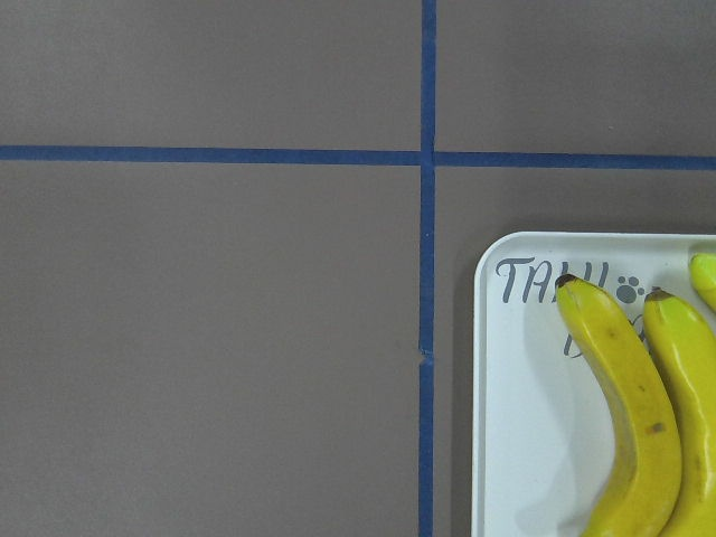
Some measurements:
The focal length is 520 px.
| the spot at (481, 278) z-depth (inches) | 13.7 |
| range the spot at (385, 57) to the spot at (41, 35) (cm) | 23.1 |
